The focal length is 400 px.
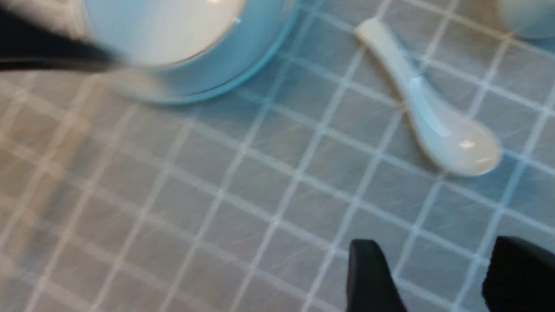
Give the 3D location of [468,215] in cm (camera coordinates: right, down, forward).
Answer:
(14.0, 4.4, 29.5)

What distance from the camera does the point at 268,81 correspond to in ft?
1.036

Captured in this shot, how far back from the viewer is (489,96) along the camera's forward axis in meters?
0.302

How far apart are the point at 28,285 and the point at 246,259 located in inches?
6.64

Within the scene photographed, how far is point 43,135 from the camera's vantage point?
0.325 m

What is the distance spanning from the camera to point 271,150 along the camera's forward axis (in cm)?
31.0

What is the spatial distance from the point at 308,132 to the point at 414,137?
0.261 feet

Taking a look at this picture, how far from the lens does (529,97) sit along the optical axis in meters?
0.299

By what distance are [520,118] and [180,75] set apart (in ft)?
0.825

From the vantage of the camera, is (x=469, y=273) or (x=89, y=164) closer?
(x=469, y=273)

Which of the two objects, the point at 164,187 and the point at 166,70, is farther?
the point at 164,187

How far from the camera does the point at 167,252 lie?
1.013 ft

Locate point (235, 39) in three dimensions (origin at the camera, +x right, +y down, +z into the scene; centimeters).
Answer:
(-3.1, -8.7, 30.4)

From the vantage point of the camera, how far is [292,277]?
30.0cm

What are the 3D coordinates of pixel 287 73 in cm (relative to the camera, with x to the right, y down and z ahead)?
(0.8, -6.4, 31.5)

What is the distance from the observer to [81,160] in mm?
320

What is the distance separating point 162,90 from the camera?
30.5 centimetres

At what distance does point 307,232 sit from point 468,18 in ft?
0.667

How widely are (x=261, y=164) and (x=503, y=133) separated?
0.182 metres

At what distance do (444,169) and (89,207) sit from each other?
271 mm
